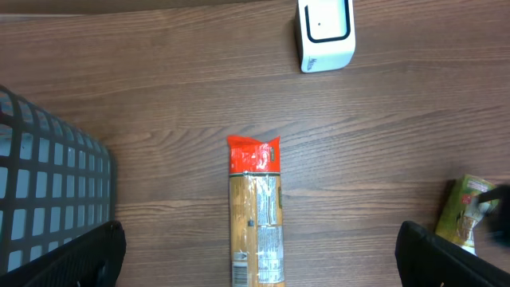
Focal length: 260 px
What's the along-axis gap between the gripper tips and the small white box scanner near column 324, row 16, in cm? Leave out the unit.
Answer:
40.5
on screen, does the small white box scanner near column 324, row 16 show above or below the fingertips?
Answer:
above
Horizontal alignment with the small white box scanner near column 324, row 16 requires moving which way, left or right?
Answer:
right
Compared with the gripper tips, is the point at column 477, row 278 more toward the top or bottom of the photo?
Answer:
bottom
